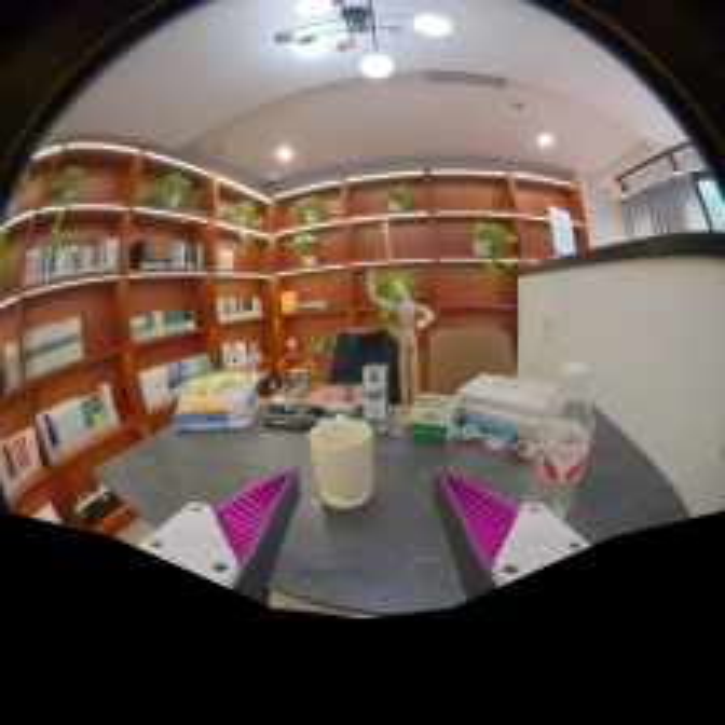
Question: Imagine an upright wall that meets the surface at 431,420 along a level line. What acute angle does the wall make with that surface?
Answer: roughly 1 degree

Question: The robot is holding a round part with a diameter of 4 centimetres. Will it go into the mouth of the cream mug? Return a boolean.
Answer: true

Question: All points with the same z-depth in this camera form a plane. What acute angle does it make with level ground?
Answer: roughly 77 degrees

